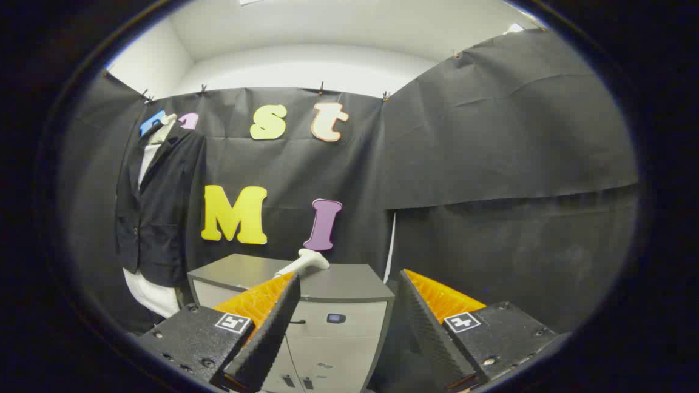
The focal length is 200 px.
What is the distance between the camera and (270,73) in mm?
1080

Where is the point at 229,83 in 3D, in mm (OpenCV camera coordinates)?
(-952, -1019, 1044)

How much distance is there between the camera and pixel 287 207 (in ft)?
3.007

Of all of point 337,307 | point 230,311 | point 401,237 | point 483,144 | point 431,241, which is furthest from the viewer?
point 401,237

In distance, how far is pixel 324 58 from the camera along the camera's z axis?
1.120m

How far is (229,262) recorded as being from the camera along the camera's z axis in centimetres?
55.0

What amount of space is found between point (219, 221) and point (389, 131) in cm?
102.8

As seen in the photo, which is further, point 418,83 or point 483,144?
point 418,83

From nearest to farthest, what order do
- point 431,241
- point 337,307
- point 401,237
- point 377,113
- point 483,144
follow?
1. point 337,307
2. point 483,144
3. point 431,241
4. point 401,237
5. point 377,113

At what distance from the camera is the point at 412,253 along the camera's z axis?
0.789 m

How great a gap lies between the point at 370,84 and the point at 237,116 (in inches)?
34.23

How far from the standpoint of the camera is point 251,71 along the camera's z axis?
108.4 centimetres

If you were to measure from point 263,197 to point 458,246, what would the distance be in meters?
0.870

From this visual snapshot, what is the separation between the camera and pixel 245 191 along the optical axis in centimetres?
86.0

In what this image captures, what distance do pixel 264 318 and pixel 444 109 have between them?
848mm

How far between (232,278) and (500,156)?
863 millimetres

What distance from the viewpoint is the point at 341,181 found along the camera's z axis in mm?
983

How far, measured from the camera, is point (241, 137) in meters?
0.899

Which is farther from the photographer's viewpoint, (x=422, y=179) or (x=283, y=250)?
(x=283, y=250)

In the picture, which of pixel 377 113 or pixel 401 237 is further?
pixel 377 113

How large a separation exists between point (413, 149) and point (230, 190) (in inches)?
35.37

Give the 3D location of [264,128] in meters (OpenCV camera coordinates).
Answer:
(-0.464, -0.424, 0.938)

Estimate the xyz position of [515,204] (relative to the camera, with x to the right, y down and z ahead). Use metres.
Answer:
(0.467, 0.025, 0.399)
